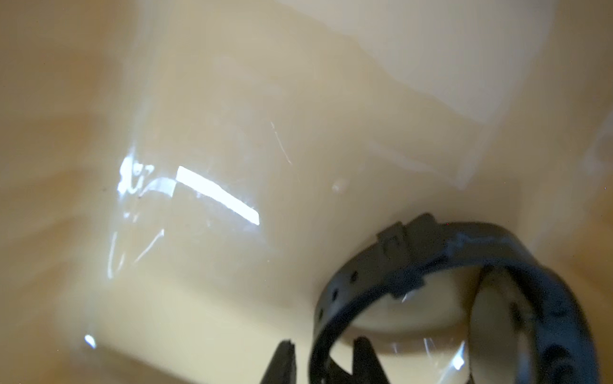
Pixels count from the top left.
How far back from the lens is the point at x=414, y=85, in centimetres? I'd say 8.6 centimetres.
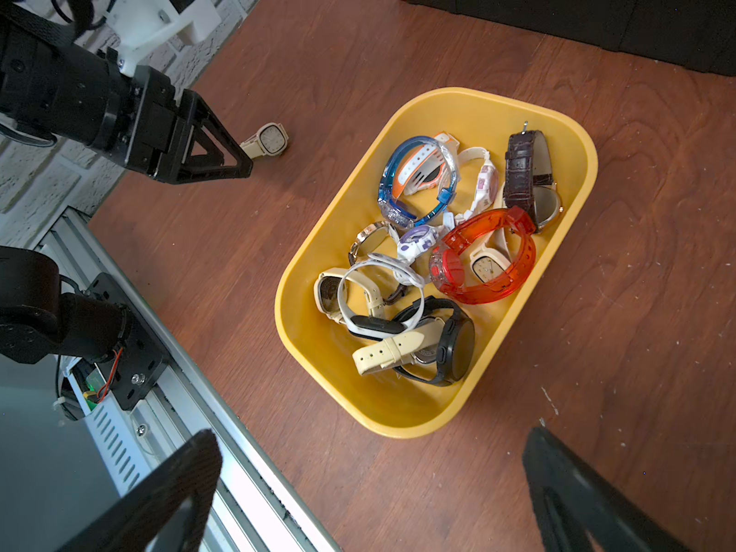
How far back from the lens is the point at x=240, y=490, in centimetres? I'd say 27.9 centimetres.
